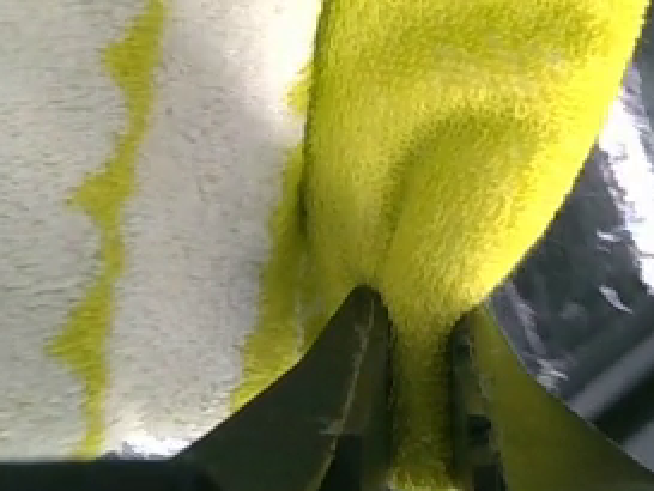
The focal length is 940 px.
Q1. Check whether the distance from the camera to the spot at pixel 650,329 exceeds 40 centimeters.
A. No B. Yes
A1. A

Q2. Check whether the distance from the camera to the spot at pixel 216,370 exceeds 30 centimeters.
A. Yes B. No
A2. B

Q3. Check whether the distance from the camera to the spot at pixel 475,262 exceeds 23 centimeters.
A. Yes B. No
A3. B

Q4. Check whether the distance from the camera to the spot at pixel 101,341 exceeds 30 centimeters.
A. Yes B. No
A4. B

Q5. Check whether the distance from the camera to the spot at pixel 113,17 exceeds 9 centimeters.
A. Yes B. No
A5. A

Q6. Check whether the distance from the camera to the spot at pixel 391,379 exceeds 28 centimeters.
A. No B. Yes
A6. A

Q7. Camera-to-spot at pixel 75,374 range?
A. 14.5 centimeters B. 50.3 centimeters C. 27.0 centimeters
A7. A

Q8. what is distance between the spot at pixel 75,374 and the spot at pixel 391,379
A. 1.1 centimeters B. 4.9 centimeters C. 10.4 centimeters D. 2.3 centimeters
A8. B

